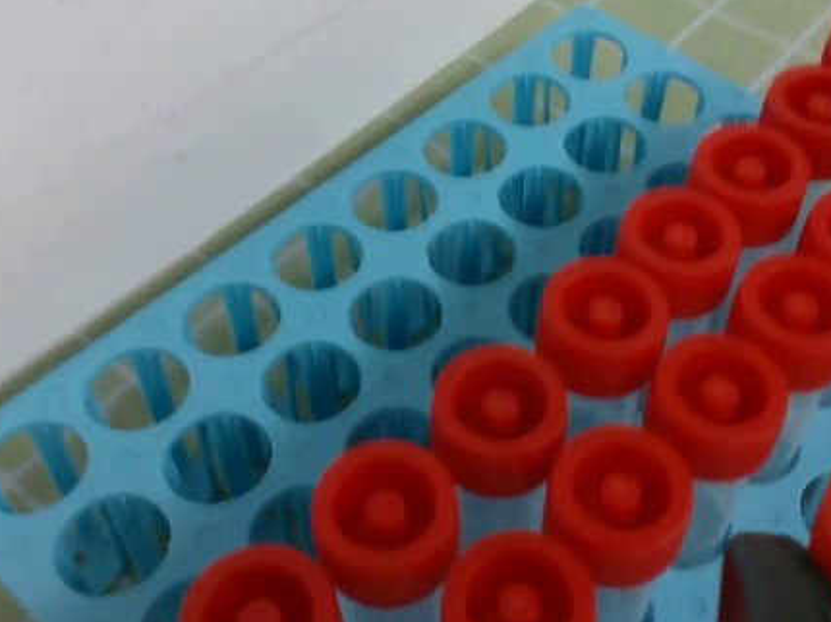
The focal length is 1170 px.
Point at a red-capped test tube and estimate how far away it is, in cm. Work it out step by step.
Position in the image: (619, 483)
Endpoints: (565, 543), (681, 543)
Size in the image = 681 - 565 = 116 px
Physical size ≈ 2.2 cm
Depth = focal length · physical size / size in the image = 1170 · 2.2 / 116 = 22.2 cm
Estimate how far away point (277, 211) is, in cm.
41.7
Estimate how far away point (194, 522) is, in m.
0.289
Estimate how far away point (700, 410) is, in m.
0.246
